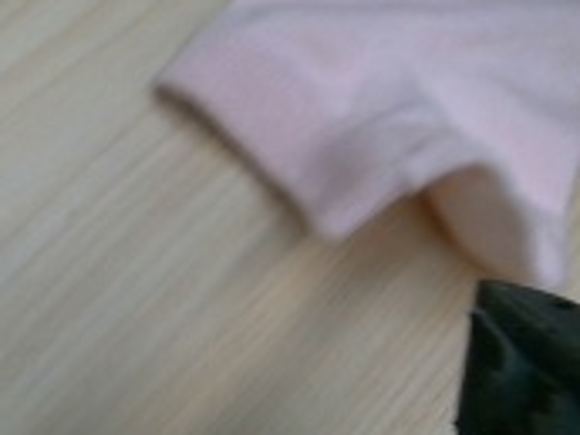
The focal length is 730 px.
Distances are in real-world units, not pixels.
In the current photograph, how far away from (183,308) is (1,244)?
38 millimetres

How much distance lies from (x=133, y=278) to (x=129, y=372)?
1.9 centimetres

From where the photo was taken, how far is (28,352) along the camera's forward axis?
12.7 centimetres

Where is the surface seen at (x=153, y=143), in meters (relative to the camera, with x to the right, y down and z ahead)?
(-0.029, -0.016, 0.154)

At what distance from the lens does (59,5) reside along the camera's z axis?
0.537ft

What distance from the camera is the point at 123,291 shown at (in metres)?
0.137

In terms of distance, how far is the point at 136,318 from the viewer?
13.6cm

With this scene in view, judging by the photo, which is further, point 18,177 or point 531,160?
point 531,160

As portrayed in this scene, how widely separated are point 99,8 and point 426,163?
80 millimetres

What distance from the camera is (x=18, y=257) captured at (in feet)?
0.442

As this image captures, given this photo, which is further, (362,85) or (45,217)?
(362,85)

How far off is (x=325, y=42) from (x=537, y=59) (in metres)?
0.052

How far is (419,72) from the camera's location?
17.6 centimetres

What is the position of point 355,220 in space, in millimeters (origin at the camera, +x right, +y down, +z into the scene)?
(13, 1, 155)

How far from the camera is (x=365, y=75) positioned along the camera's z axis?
0.173 metres

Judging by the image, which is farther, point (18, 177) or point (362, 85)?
point (362, 85)

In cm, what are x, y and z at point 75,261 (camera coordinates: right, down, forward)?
(-4.2, 0.8, 13.8)

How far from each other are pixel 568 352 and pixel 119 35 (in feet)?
0.391

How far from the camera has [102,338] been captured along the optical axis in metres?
0.132

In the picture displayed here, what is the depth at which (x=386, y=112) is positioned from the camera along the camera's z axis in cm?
16.7

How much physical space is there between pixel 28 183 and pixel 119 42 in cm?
4.1
